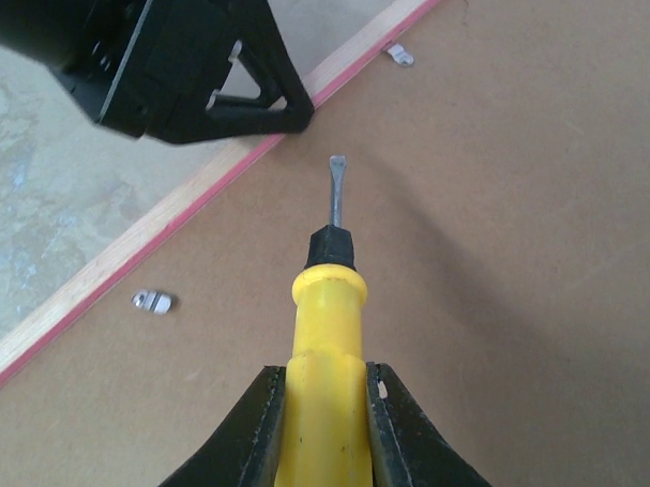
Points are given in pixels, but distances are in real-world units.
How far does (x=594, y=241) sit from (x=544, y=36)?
0.110 meters

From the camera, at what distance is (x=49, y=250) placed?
0.723 ft

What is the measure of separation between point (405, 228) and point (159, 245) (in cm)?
11.2

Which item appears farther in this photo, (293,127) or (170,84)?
(293,127)

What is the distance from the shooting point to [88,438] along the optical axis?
16.8cm

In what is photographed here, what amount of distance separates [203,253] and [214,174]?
0.042m

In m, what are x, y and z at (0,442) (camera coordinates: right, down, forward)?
(-0.138, 0.085, 0.176)

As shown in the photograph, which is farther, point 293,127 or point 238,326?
point 293,127

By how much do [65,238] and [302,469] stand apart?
20.5 centimetres

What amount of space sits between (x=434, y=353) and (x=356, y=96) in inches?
5.07

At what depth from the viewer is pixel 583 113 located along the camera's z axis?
0.187 metres

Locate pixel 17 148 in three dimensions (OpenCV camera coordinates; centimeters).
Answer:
(-18.9, -5.9, 25.4)

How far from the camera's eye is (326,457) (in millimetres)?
73

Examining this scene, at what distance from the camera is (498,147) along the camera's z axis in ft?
0.611

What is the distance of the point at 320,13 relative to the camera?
0.833ft

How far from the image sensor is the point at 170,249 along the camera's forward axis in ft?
0.632

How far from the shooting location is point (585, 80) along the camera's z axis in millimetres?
193

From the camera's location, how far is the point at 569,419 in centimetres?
14.4

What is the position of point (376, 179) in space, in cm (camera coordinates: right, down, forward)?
(2.3, -2.9, 19.0)

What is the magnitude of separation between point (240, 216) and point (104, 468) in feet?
0.381

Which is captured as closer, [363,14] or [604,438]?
[604,438]

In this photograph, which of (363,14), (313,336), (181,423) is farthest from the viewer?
(363,14)

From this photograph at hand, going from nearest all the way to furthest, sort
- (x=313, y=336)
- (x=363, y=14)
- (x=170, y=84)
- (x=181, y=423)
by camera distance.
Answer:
(x=313, y=336) → (x=170, y=84) → (x=181, y=423) → (x=363, y=14)
